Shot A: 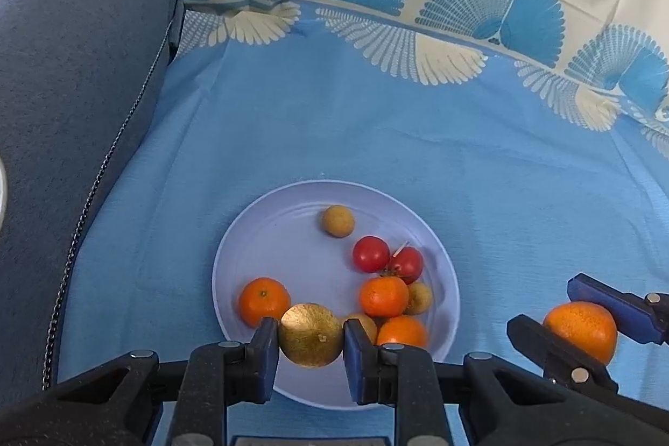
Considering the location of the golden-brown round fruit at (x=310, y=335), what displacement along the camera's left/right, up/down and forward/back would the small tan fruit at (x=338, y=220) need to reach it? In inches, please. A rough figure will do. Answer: Left: 1 in, down: 2 in, back: 8 in.
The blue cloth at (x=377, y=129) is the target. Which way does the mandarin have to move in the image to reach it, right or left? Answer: Right.
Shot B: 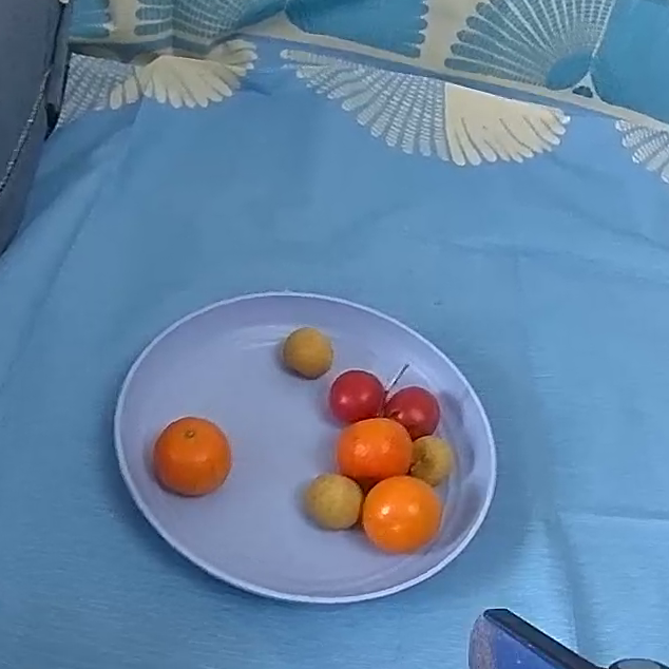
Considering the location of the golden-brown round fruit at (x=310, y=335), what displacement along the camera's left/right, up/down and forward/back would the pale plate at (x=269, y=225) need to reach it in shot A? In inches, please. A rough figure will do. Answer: Right: 1 in, down: 2 in, back: 8 in.
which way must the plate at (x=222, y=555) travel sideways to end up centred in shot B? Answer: Right.
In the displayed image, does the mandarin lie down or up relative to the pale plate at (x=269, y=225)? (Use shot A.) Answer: Down.
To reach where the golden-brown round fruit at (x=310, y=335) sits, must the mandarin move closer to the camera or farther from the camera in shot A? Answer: Closer.
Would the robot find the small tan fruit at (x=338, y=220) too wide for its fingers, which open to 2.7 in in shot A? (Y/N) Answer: N.
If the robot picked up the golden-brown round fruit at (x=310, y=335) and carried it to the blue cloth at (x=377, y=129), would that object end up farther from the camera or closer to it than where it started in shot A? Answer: Farther.
